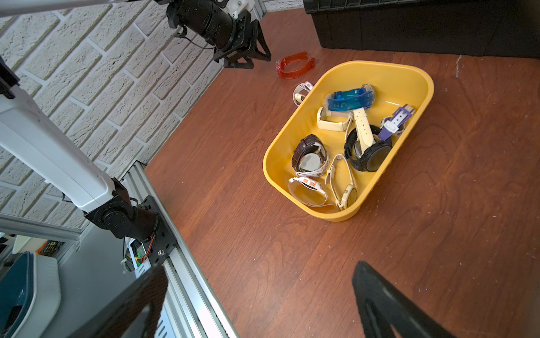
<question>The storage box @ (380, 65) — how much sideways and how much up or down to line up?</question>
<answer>182 mm to the right, 88 mm up.</answer>
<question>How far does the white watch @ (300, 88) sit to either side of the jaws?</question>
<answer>83 mm to the right.</answer>
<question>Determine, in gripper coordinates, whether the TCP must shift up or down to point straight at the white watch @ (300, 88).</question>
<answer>Up.</answer>
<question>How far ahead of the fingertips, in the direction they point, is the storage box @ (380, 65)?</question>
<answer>269 mm.</answer>
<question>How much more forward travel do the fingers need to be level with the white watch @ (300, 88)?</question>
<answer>402 mm.</answer>
